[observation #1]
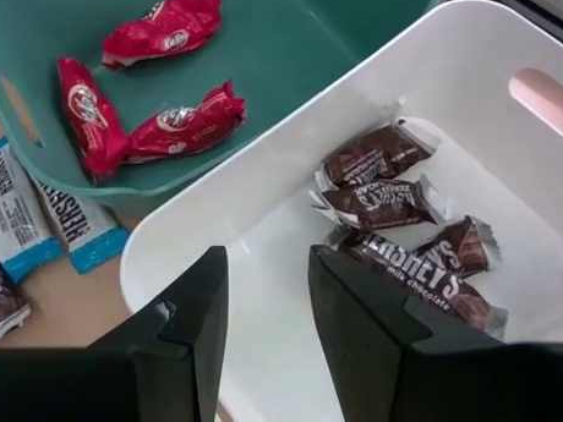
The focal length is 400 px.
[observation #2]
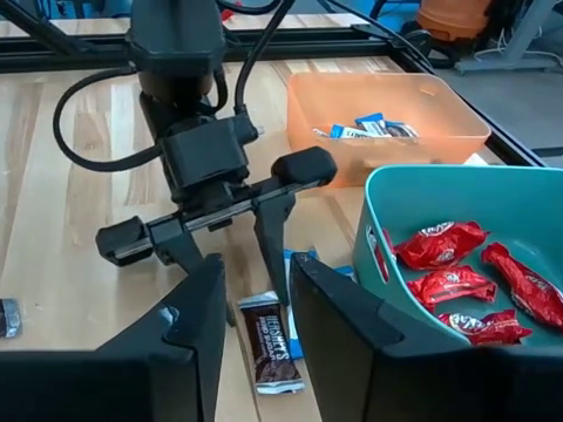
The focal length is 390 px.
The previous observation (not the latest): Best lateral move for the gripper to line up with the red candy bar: left.
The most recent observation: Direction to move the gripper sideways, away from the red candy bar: left.
